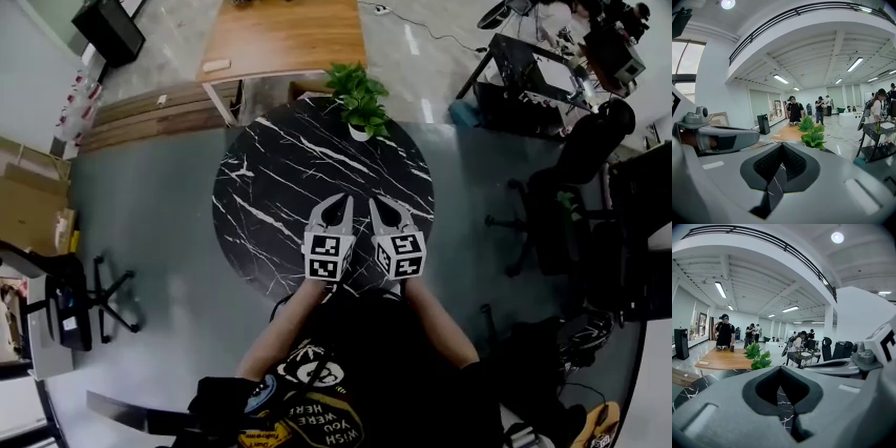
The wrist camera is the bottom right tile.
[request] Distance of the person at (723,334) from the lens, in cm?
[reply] 140.6
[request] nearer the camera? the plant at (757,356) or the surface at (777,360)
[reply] plant at (757,356)
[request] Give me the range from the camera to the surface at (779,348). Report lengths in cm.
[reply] 411.9
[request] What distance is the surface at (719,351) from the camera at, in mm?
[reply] 1117
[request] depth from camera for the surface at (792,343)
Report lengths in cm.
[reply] 205.5
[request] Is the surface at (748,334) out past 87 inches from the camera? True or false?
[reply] true
